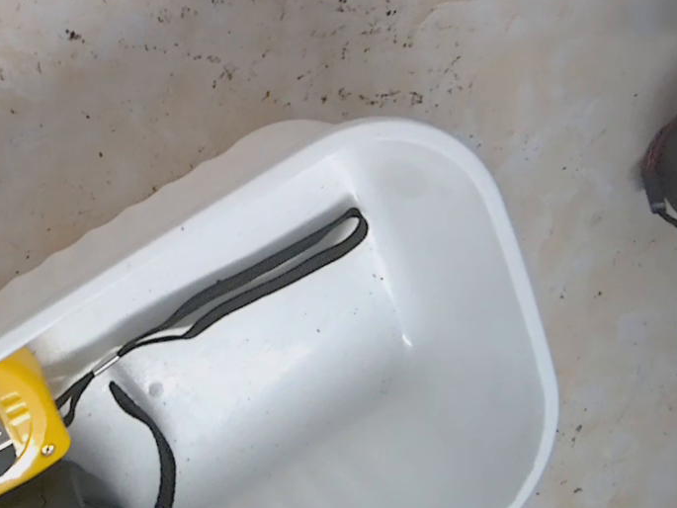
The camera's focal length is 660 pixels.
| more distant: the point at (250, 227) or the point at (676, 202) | point at (676, 202) |
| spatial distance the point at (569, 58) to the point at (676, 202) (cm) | 7 |
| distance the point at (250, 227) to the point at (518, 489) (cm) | 12 |
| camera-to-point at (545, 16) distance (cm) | 29 |
